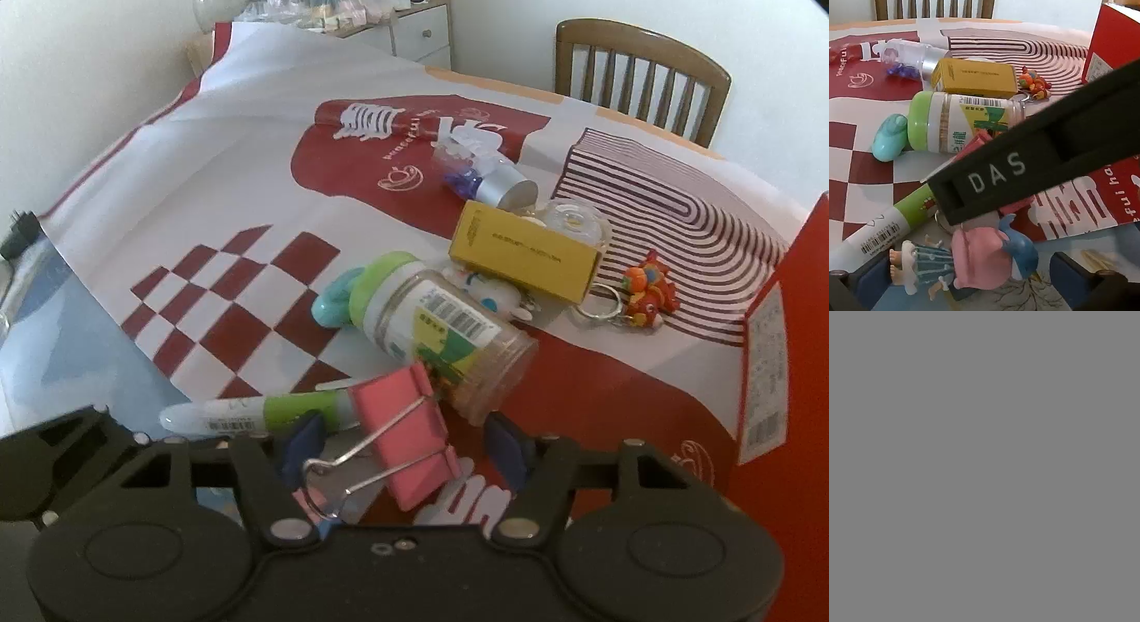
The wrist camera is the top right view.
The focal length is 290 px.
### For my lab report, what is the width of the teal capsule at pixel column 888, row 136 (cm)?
3.4 centimeters

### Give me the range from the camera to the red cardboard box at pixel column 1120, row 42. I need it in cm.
25.0 centimeters

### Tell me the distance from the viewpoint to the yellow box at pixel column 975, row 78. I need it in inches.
9.4 inches

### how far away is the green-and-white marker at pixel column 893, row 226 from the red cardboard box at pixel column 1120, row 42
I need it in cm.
27.7 centimeters

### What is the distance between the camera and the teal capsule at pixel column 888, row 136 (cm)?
20.0 centimeters

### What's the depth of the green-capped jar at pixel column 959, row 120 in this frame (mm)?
194 millimeters

